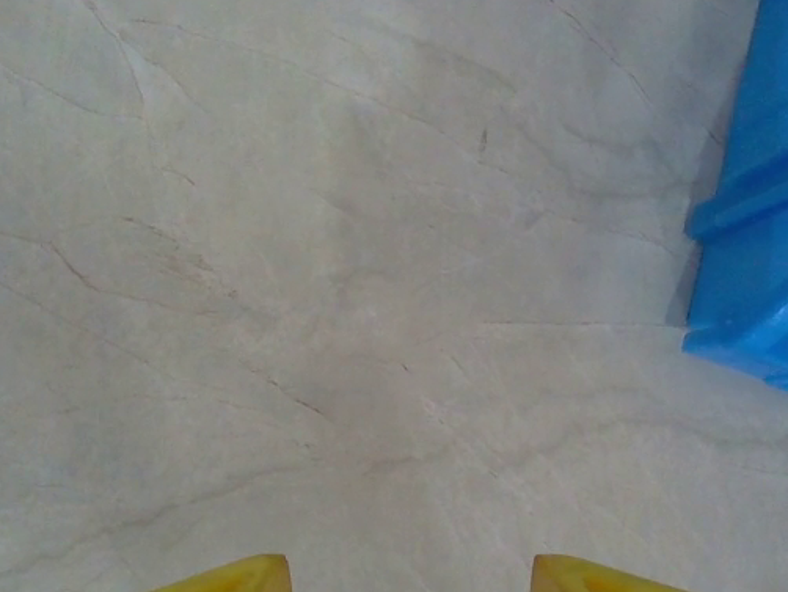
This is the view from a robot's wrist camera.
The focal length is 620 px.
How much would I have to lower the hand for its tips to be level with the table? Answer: ~164 mm
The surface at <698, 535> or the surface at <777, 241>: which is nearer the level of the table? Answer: the surface at <698, 535>
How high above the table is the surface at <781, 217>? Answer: ~60 mm
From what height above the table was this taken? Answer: ~258 mm
